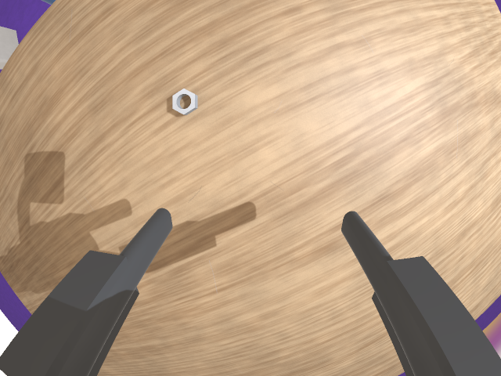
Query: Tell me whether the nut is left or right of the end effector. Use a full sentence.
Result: The nut is positioned to the gripper's left.
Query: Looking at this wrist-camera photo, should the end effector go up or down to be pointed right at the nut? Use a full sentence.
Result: In my own camera frame, to point at the nut I have to go up.
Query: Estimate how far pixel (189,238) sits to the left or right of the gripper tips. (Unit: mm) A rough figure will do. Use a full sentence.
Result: The lateral move that lines the hand up with pixel (189,238) is 66 mm to the left.
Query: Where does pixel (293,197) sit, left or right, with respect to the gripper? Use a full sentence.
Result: With respect to the fingers, pixel (293,197) is located on the right.
